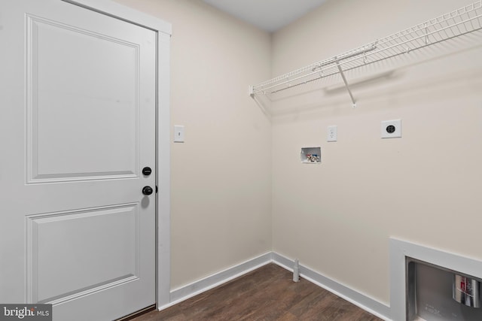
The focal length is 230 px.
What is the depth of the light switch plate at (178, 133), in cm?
166.7
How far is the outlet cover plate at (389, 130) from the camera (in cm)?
144.9
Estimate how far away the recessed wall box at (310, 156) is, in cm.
194.2
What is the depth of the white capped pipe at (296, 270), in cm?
190.7
